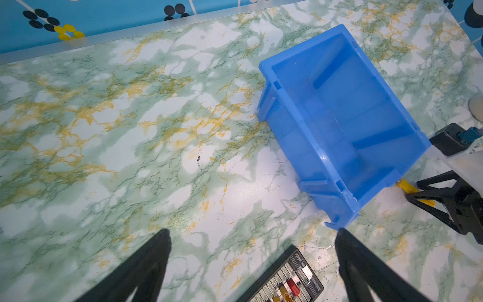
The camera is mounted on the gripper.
- Ignoring left-right and up-down, how far ahead of the fingers along the gripper's pointing direction is the smooth blue bin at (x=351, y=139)? [metres] Roughly is fine.
- 0.23 metres
- left or right for the smooth blue bin
- Right
